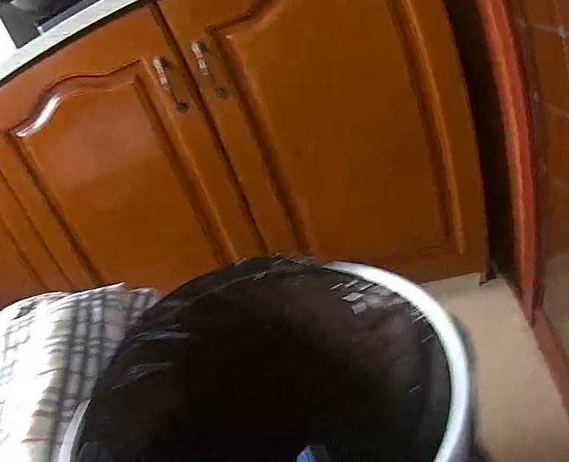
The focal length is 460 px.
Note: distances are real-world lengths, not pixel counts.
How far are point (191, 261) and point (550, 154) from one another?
28.54 inches

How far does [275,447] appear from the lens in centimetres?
30.1

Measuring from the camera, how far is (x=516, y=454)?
24.26 inches

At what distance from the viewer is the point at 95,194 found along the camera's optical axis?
875mm

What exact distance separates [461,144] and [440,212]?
0.486 feet

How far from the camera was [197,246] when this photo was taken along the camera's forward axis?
3.070 ft

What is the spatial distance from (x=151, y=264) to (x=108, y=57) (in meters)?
0.449

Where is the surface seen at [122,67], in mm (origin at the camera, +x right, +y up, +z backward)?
(-271, 303, -751)

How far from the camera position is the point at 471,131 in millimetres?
801

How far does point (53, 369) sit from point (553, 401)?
2.539 ft

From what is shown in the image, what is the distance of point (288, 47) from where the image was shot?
0.740 metres

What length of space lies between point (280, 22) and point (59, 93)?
0.421m

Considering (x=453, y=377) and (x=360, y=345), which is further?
(x=360, y=345)

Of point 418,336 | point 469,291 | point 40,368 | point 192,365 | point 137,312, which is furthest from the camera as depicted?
point 469,291

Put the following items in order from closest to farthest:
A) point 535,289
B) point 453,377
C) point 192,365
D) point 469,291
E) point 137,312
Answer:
point 453,377
point 192,365
point 137,312
point 535,289
point 469,291

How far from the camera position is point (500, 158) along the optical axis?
0.849m

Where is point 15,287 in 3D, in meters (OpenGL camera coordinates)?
(-0.662, -0.119, -0.995)

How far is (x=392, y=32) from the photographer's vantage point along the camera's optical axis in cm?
72.1

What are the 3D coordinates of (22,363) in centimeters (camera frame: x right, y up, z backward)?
(-22.5, -10.8, -33.7)

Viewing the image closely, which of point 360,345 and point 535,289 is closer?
point 360,345

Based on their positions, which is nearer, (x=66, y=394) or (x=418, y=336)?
(x=418, y=336)

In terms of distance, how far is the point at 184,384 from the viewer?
0.274 metres

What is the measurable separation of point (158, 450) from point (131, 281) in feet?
2.548
